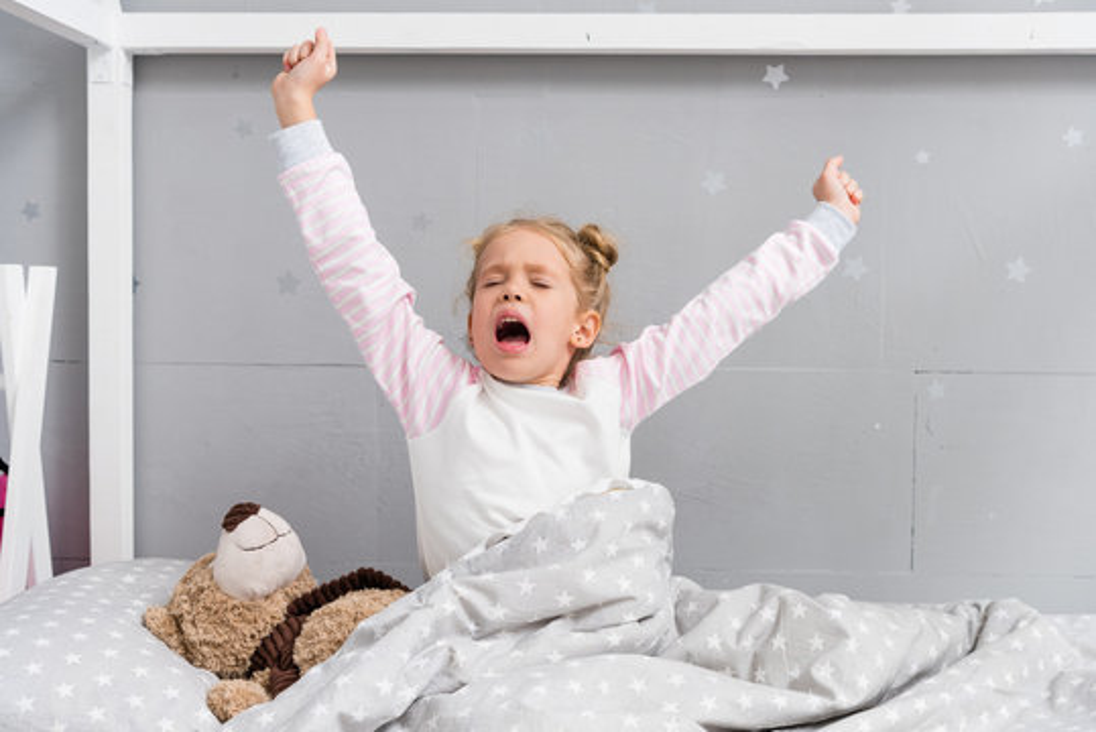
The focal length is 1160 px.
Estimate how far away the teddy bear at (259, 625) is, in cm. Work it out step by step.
Endpoints: (219, 721), (393, 577)
Actual size ≈ 23.4 cm
Size in the image = √((393 − 219)² + (721 − 577)²) = 226 px
Depth = focal length × actual size / size in the image = 1160 × 23.4 / 226 = 120.1 cm
